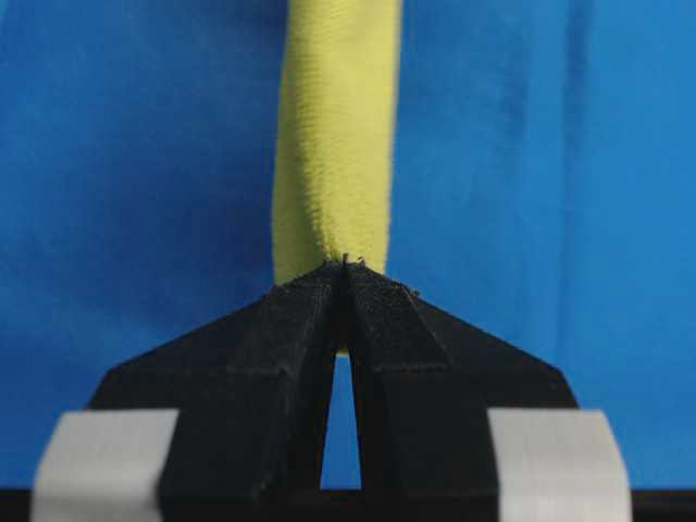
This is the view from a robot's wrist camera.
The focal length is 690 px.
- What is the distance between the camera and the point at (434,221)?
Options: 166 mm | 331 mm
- 331 mm
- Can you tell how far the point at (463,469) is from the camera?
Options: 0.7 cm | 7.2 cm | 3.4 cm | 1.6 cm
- 7.2 cm
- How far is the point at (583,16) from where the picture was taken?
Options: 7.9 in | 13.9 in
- 13.9 in
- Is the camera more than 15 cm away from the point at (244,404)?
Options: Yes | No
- No
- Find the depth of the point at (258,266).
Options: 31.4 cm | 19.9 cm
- 31.4 cm
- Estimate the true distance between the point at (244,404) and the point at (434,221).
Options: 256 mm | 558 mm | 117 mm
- 256 mm
